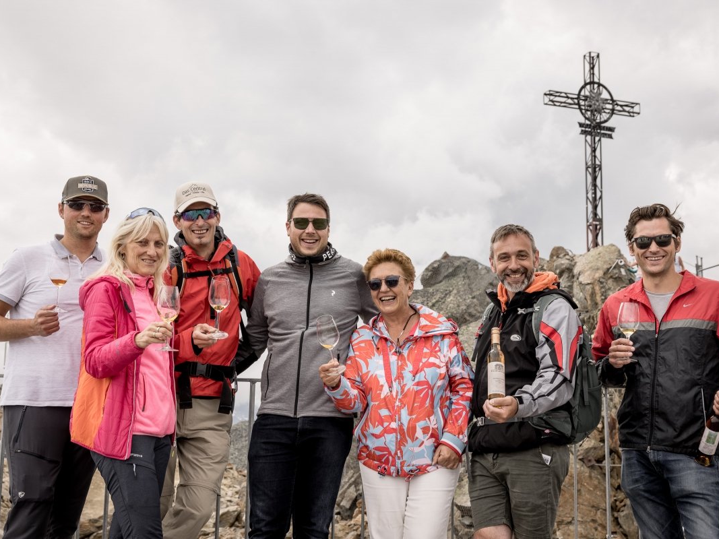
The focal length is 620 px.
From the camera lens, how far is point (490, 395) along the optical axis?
351 centimetres

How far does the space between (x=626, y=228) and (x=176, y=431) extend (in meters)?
3.39

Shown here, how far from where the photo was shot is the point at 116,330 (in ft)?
11.3

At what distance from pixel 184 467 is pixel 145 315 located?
1167 mm

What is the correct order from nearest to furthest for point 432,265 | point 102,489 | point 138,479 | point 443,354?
point 138,479 < point 443,354 < point 102,489 < point 432,265

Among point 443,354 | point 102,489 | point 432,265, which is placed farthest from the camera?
point 432,265

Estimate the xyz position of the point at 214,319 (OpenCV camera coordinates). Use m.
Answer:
(-1.00, 0.34, 4.28)

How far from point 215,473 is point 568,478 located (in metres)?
9.62

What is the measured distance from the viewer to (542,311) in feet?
12.4

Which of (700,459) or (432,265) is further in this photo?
(432,265)

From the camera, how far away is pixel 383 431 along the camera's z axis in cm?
378

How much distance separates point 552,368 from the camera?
363 centimetres

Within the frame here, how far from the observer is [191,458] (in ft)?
13.5

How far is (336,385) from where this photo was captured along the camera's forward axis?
3725mm

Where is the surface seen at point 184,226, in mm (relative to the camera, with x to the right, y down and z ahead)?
(-1240, -302, 4396)

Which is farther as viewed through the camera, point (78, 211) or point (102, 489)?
point (102, 489)

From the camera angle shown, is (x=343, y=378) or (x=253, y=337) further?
(x=253, y=337)

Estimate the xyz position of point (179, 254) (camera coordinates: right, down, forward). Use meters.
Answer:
(-1.26, -0.11, 4.36)

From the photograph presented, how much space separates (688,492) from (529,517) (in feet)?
3.67

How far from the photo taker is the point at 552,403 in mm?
3605

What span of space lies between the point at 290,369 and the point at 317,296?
528 millimetres

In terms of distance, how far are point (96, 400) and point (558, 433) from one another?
2618 millimetres

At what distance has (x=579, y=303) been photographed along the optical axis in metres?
18.7
